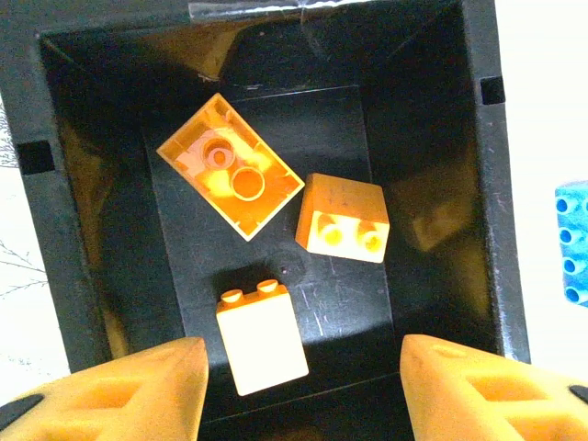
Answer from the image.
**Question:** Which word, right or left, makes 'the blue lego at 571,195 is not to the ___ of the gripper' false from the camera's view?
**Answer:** Right

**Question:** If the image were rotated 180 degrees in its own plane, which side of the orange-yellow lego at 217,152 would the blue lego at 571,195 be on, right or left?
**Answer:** Left

